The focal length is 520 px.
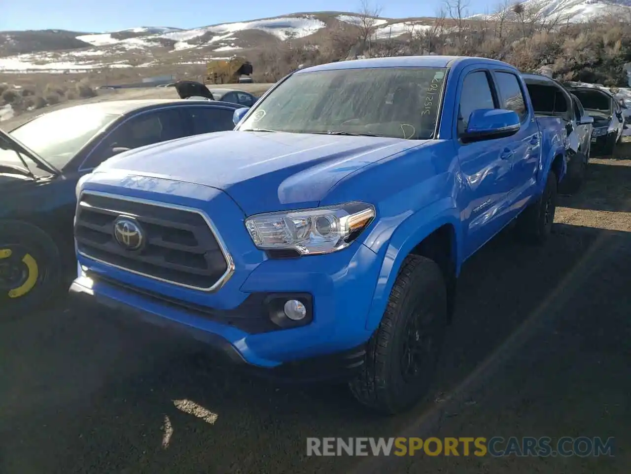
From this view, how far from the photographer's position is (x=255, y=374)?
7.68 feet

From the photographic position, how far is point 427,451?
2.64 m

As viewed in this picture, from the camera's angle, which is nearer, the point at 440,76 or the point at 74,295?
the point at 74,295

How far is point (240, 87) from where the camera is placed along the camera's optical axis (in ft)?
99.5

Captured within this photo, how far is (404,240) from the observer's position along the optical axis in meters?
2.53

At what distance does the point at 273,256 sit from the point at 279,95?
228 centimetres

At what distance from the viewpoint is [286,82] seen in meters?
4.36

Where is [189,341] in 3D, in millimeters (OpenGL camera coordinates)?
(-576, -479, -2385)

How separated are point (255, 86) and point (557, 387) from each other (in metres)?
29.8

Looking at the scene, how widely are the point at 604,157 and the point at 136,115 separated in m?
11.2

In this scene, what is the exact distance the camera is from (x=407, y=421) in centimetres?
284

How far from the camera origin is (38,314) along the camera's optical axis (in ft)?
13.1

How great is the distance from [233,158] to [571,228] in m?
5.24

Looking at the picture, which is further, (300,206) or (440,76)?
(440,76)

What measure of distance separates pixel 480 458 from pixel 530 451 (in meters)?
0.28

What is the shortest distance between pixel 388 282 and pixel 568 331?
7.00ft

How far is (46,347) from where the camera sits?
11.7 ft

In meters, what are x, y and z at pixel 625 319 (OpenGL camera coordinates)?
(2.39, -0.63, -4.02)

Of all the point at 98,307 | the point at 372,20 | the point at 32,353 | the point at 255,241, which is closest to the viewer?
the point at 255,241

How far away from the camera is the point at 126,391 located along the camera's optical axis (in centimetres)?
307

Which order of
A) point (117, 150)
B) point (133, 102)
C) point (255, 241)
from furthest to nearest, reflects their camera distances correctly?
point (133, 102) → point (117, 150) → point (255, 241)

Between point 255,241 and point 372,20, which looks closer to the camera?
point 255,241

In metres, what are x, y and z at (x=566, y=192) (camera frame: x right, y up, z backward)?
(4.10, 0.73, -8.53)
